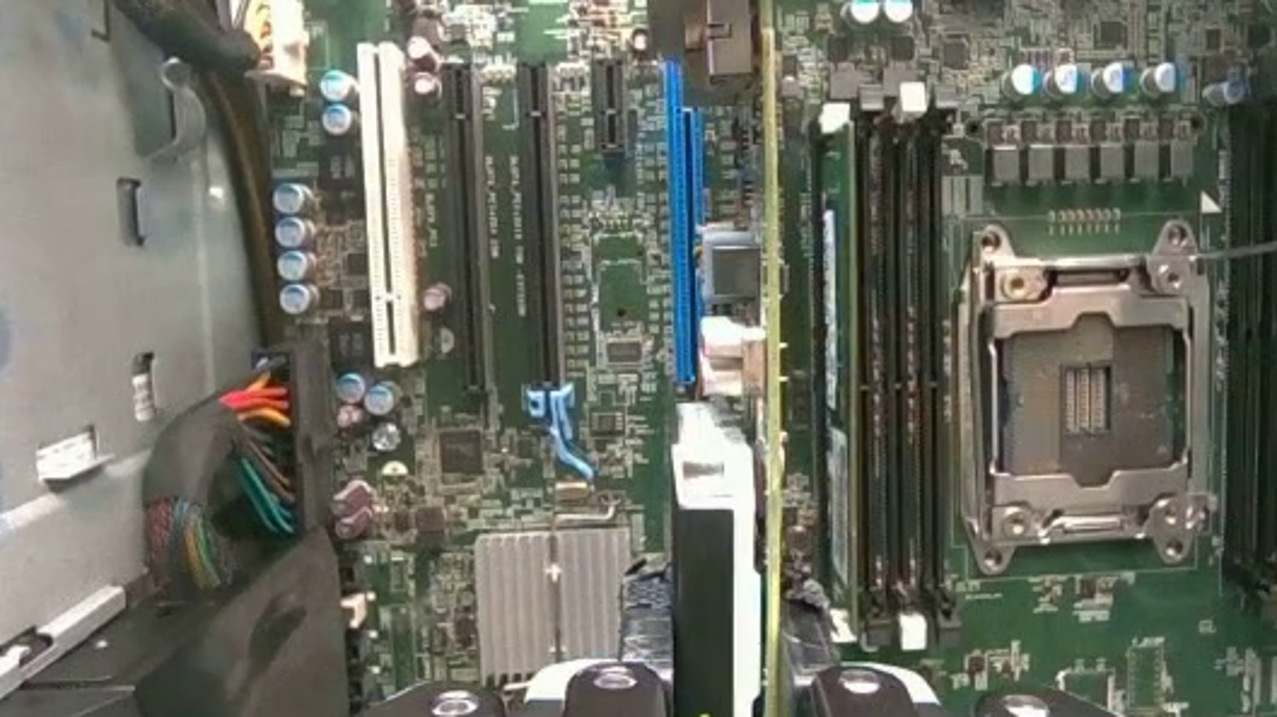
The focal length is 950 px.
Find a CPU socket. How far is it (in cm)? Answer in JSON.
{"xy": [1087, 351], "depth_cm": 27.7}
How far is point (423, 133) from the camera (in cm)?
26.5
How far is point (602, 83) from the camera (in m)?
0.258
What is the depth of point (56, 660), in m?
0.167
